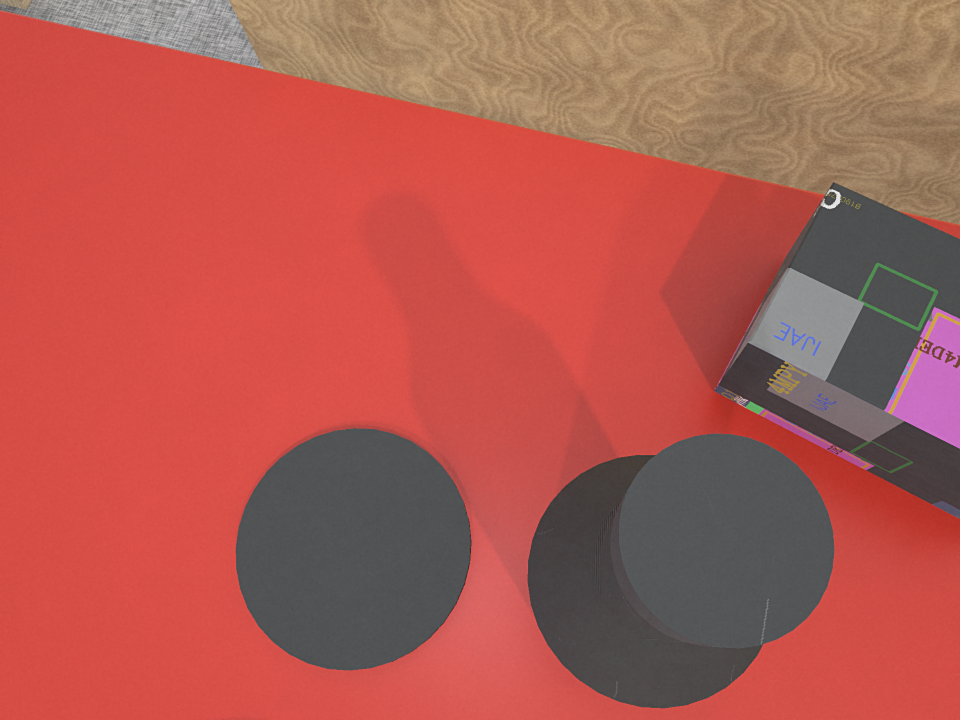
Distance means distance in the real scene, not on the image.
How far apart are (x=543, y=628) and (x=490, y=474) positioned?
0.508 ft

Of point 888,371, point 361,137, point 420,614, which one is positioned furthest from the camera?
point 361,137

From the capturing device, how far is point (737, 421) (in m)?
0.36

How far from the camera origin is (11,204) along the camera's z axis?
41.7cm

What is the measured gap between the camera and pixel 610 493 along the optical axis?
189 mm

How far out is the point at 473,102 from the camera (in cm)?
95.3

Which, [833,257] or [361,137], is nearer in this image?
[833,257]

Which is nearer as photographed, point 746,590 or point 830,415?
point 746,590

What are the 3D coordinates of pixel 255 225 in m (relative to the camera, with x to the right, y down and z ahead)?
(-0.104, -0.062, 0.404)

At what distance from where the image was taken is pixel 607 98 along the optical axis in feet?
2.87

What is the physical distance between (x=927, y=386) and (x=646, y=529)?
0.689 ft

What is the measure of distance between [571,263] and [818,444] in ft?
0.42

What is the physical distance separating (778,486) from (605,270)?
0.873 feet

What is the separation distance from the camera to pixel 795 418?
1.117 ft

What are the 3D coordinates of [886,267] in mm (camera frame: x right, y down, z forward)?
(142, -32, 305)

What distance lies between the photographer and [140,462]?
0.37 metres

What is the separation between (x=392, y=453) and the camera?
0.36 m
